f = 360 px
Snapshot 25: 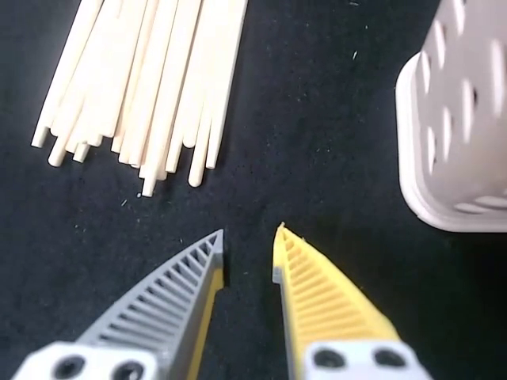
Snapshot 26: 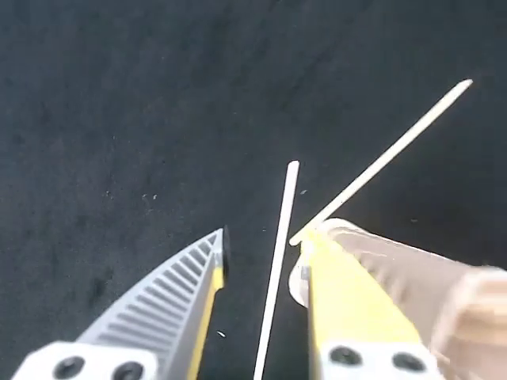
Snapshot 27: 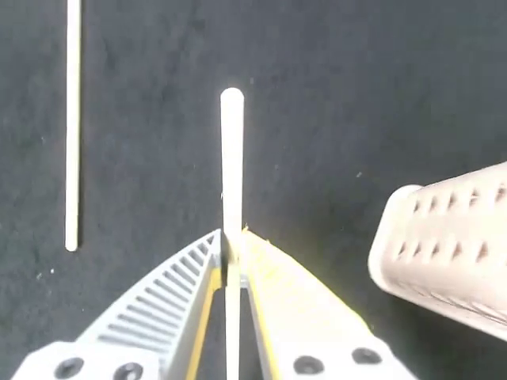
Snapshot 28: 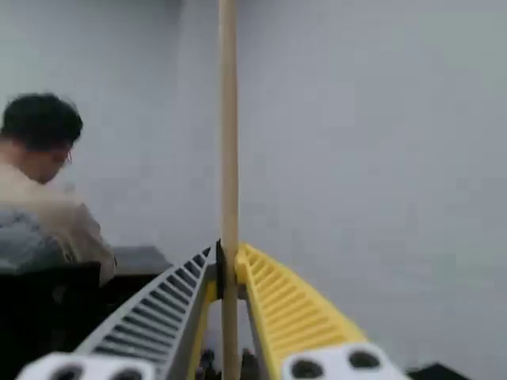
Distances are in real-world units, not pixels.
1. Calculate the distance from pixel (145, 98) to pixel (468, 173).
~1.402 m
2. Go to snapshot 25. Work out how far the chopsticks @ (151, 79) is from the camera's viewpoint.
~0.168 m
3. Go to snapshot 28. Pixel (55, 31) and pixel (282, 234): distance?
~1.317 m
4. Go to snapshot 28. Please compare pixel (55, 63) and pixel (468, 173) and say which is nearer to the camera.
pixel (468, 173)
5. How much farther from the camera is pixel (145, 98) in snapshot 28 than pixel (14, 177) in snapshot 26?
1.432 m
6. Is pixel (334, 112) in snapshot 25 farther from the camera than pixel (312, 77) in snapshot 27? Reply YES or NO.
NO
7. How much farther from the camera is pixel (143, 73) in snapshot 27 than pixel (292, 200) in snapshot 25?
0.096 m
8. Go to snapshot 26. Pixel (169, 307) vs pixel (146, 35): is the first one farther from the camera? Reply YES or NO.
NO
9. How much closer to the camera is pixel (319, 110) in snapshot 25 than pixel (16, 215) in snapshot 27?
0.071 m
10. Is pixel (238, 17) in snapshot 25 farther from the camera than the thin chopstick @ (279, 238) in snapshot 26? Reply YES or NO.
NO
